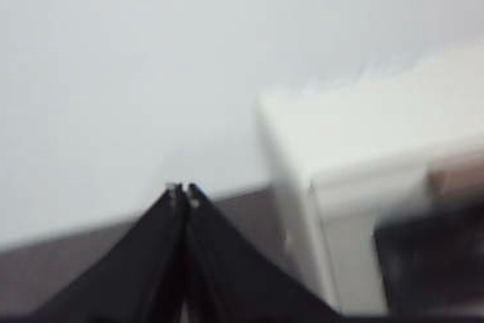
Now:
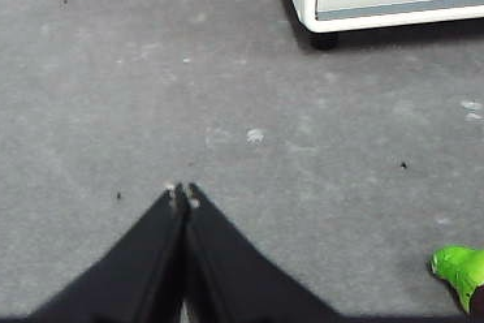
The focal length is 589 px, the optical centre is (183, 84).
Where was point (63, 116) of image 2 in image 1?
out of view
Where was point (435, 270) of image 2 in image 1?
out of view
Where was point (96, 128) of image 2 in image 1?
out of view
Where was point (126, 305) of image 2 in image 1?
on the gripper
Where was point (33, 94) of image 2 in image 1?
out of view
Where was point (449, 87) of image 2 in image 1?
out of view
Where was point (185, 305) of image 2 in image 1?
on the gripper
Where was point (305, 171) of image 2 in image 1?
out of view
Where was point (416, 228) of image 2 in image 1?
out of view
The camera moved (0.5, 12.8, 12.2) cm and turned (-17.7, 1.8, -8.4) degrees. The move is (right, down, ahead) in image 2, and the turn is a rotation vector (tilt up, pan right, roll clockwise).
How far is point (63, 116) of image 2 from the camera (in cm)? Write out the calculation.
Match in image 1: out of view, so can't triangulate
Estimated depth ~ 37.1 cm
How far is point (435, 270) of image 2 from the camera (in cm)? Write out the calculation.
Match in image 1: out of view, so can't triangulate
Estimated depth ~ 24.3 cm
